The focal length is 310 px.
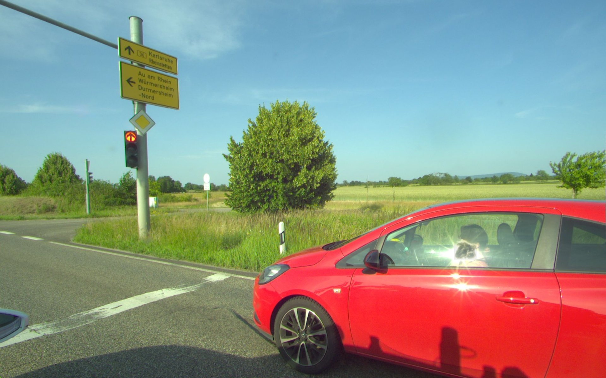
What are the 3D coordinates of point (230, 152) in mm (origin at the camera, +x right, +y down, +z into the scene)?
(-4438, -2489, 18943)

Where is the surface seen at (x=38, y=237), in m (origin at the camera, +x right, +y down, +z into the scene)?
(-9.78, 1.52, 11.44)

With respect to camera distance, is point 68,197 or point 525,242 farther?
point 68,197

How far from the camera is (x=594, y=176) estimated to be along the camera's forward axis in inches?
792

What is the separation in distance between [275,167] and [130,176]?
66.2 ft

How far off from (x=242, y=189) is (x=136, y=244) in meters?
8.97

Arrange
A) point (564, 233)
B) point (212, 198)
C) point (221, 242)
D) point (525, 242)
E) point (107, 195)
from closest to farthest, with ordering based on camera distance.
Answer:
point (564, 233), point (525, 242), point (221, 242), point (107, 195), point (212, 198)

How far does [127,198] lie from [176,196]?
1493 inches

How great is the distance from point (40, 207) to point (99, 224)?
1820 centimetres

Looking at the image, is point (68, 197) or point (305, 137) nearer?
point (305, 137)

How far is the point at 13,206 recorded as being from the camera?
25.3 meters

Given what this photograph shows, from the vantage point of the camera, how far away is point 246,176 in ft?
58.4

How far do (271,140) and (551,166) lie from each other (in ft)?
65.5

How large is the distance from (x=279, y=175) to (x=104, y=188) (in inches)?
831

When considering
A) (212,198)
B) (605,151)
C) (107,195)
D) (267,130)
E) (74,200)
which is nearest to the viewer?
(267,130)

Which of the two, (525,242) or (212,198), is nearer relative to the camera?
(525,242)

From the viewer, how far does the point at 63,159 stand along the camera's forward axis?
127ft

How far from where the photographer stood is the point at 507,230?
2324mm

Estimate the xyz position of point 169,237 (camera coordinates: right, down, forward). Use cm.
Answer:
(-404, 122, 932)

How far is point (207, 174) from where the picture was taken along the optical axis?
20830mm

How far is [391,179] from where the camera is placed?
39.7 m

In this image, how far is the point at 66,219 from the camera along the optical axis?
65.8ft

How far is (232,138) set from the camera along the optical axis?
1834 centimetres
